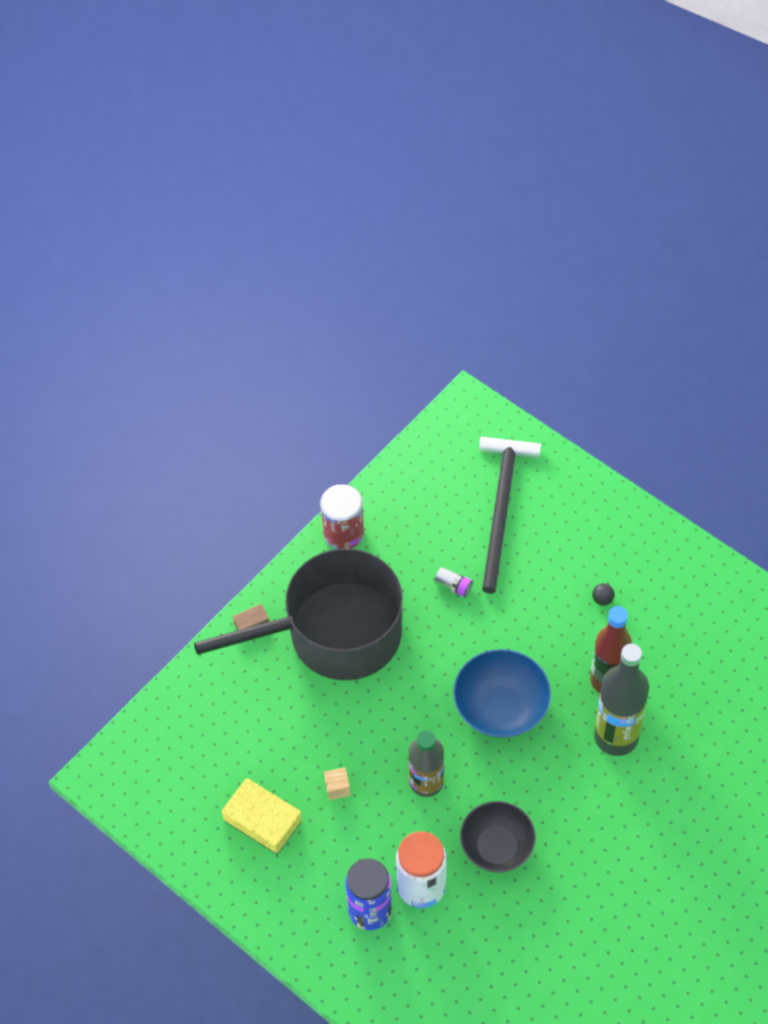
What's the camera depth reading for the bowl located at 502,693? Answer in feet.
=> Looking through the camera, the bowl located at 502,693 is about 10.9 feet away.
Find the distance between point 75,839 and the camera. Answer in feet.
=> The camera depth at point 75,839 is 13.3 feet.
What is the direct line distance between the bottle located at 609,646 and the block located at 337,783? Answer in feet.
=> The vector from the bottle located at 609,646 to the block located at 337,783 has a length of 1.6 feet.
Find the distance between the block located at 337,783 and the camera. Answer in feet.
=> The camera depth at the block located at 337,783 is 10.6 feet.
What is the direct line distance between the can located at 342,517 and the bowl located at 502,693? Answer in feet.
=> Straight-line distance, the can located at 342,517 to the bowl located at 502,693: 1.4 feet.
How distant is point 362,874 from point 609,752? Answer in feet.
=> Taking depth into account, point 609,752 and point 362,874 are 1.7 feet apart.
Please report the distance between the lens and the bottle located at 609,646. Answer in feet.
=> Along the camera's viewing axis, the bottle located at 609,646 is 10.5 feet out.
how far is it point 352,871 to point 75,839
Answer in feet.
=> The distance separating point 352,871 and point 75,839 is roughly 4.0 feet.
